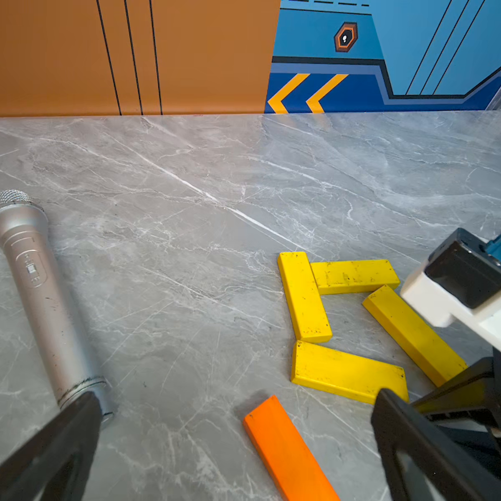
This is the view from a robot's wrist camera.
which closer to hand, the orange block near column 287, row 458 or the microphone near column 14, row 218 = orange block
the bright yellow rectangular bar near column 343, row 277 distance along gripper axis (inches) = 7
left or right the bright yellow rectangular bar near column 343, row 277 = right
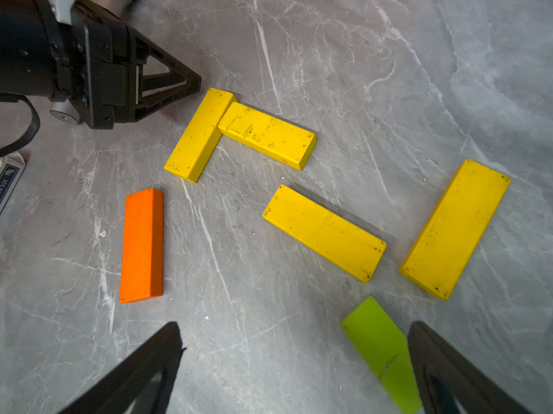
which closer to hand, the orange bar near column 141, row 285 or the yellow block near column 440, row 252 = yellow block
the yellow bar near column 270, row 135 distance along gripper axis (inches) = 6
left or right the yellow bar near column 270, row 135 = left
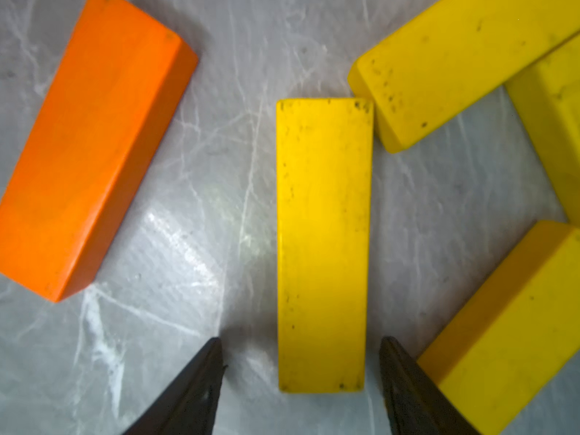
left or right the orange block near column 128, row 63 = left
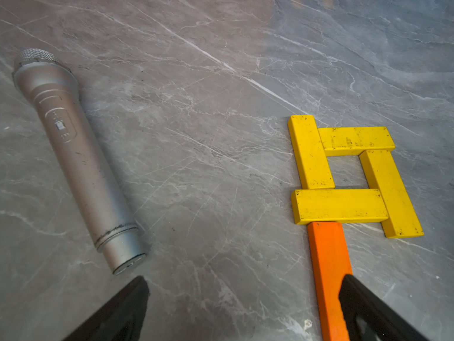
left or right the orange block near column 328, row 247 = right
